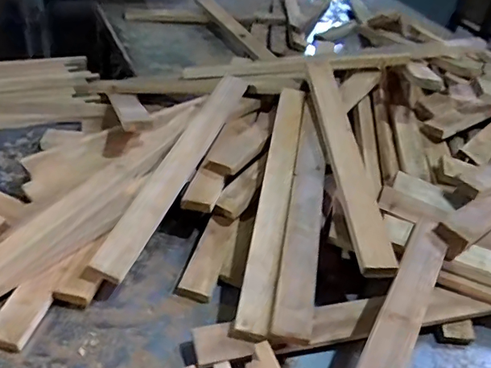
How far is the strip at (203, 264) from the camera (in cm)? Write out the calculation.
Endpoints: (224, 218), (191, 298)
True size ≈ 13.7 cm
Apparent size = sqrt((224 - 191)^2 + (298 - 218)^2) = 87 px
Focal length ≈ 490 px
Distance from the camera = focal length * true size / apparent size = 490 * 13.7 / 87 = 77.2 cm
